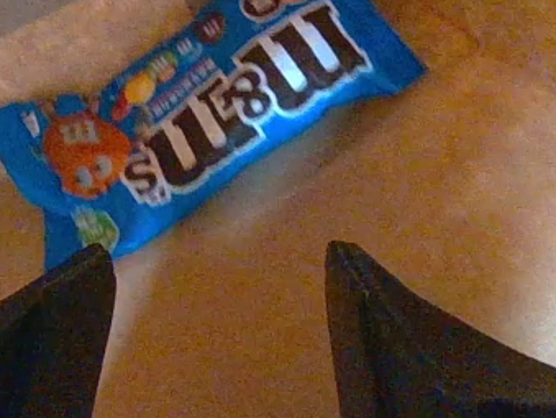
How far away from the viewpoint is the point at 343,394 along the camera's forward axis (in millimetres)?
129

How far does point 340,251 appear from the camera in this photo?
13.8cm

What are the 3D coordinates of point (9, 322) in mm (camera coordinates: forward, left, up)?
(94, 40, -17)

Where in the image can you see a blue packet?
(210, 87)

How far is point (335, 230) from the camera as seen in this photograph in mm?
191

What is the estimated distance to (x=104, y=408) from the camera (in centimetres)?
17.7

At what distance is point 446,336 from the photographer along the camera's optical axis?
91 mm

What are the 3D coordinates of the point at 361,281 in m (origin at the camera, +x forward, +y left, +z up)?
(0.117, -0.015, -0.013)

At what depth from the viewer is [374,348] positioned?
0.10 metres

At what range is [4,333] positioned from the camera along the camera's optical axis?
0.09 m

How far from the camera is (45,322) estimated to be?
0.321 feet
